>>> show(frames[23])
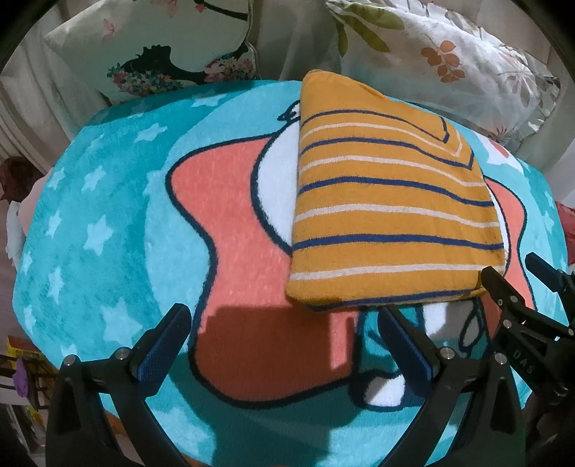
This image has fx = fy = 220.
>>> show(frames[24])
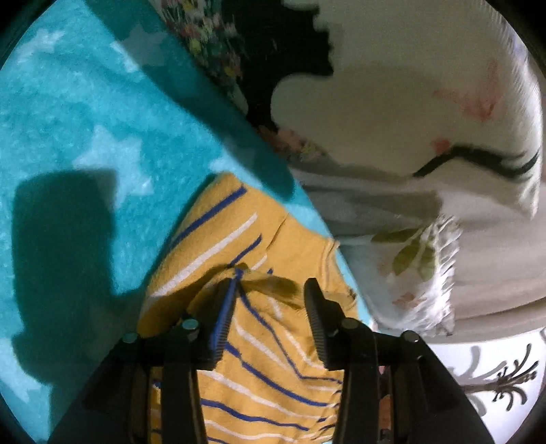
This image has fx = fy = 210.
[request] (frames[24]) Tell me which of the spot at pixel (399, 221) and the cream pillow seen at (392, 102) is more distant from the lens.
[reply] spot at pixel (399, 221)
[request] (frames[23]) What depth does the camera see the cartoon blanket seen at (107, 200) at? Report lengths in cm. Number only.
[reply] 22.2
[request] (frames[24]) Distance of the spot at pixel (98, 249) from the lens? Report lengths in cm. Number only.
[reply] 9.6
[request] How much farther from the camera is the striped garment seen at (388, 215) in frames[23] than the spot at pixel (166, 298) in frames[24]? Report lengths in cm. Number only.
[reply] 3.9
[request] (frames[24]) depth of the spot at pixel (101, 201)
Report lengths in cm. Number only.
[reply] 9.9
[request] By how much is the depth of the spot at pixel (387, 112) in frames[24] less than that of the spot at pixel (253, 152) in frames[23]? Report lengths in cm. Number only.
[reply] 14.5
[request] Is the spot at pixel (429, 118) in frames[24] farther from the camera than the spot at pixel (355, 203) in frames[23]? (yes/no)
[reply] no
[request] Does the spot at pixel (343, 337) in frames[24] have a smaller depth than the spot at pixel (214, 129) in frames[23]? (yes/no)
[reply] yes
